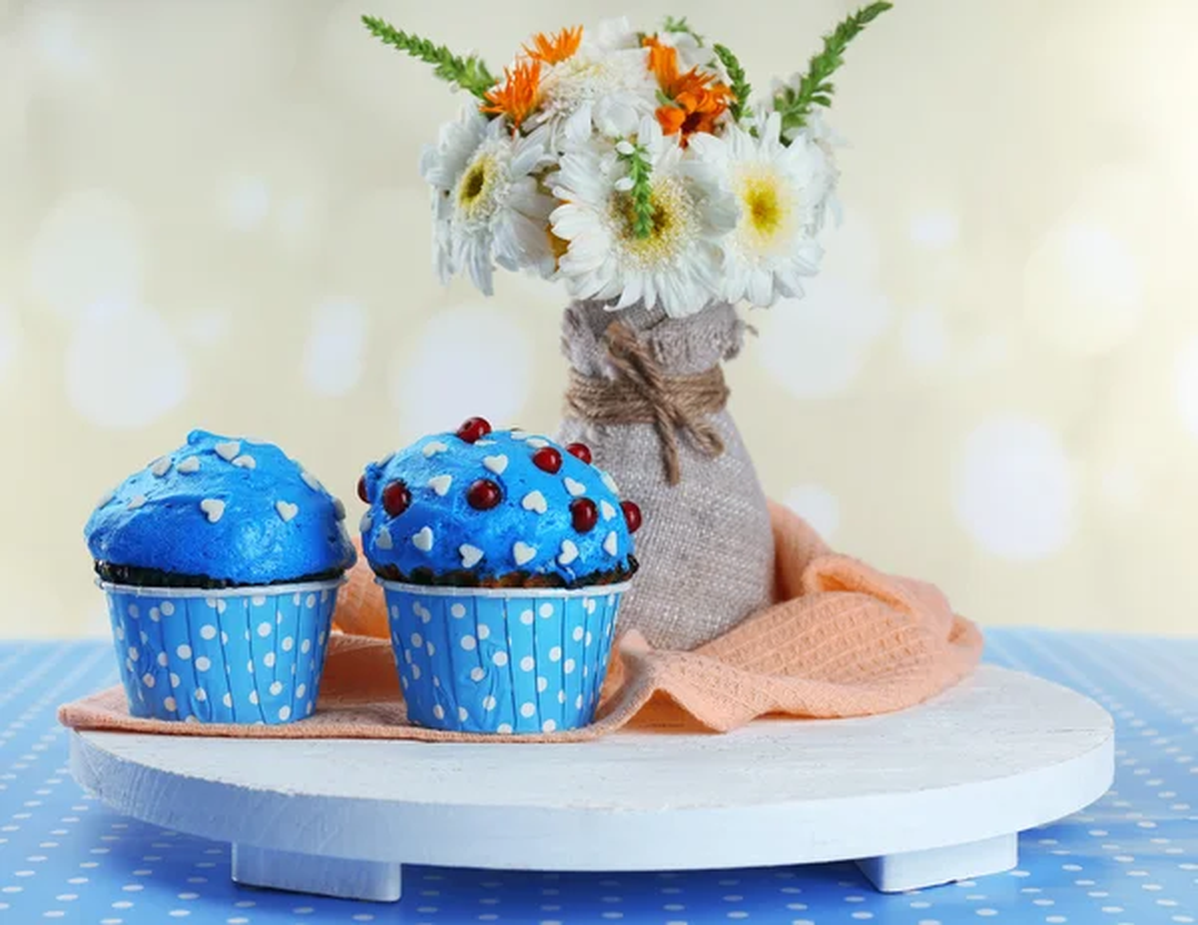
**Question:** What's the span of the burlap wrapped vase at pixel (x=671, y=462) along its longest direction?
1) 47.6 cm
2) 100.8 cm
3) 10.6 cm
4) 22.5 cm
**Answer:** 3) 10.6 cm

**Question:** Before the grasp: does the cupcake with red berries at pixel (x=498, y=578) fit within a 11 cm grip aperture?
1) Yes
2) No
**Answer:** 1) Yes

**Question:** How far does the twine bow on vase at pixel (x=651, y=398) extend at its longest?
1) 14.6 cm
2) 8.8 cm
3) 5.3 cm
**Answer:** 3) 5.3 cm

**Question:** Need the blue frosting swirl at pixel (x=496, y=528)'s length.
1) 18.1 cm
2) 7.2 cm
3) 11.4 cm
4) 4.6 cm
**Answer:** 2) 7.2 cm

**Question:** Checking: how far is the blue frosting swirl at pixel (x=496, y=528) from my camera right now?
1) 73.6 cm
2) 36.5 cm
3) 148.8 cm
**Answer:** 1) 73.6 cm

**Question:** What's the as-the-crow-flies distance from the burlap wrapped vase at pixel (x=671, y=462) to the cupcake with red berries at pixel (x=498, y=578)?
1) 23.2 cm
2) 46.9 cm
3) 11.5 cm
**Answer:** 3) 11.5 cm

